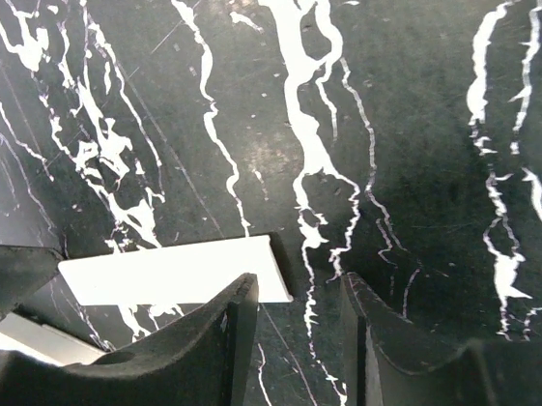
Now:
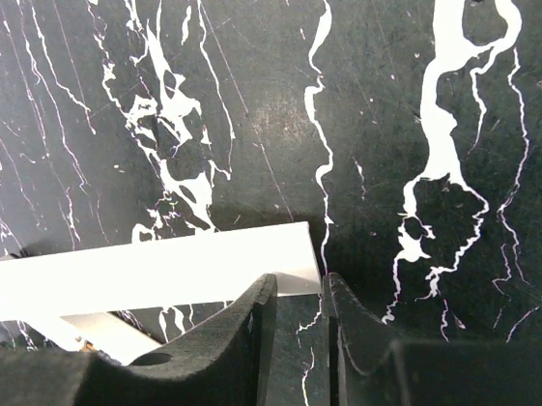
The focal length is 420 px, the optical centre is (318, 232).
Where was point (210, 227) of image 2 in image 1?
[157, 247]
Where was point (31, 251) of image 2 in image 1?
hidden
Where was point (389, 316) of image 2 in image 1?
[311, 301]
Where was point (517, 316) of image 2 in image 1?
[405, 281]
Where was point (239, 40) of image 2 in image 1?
[148, 83]
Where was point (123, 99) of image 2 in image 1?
[70, 146]
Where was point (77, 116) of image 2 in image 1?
[37, 167]
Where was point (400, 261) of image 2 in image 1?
[307, 249]
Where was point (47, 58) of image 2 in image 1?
[6, 121]
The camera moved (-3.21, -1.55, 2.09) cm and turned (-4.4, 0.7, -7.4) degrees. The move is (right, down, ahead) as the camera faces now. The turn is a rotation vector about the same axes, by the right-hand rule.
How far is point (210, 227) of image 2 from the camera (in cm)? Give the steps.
Match in image 1: (157, 247)
Lens distortion: small
Without the rotation = (157, 247) rotated by (4.4, -0.7, 7.4) degrees = (152, 193)
Parallax in x = 152 − 210 = -58 px
Pixels from centre = 152 − 318 = -166 px
Depth = (focal length × move right − pixels from centre × move ahead) / parallax = (420 × (-3.21) − (-166) × 2.09) / (-58) = (-1348.2 − (-346.94)) / (-58) = -1001.26 / (-58) = 17.3 cm
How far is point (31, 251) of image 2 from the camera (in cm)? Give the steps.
Match in image 1: hidden, so can't triangulate
Depth ≈ 27.6 cm
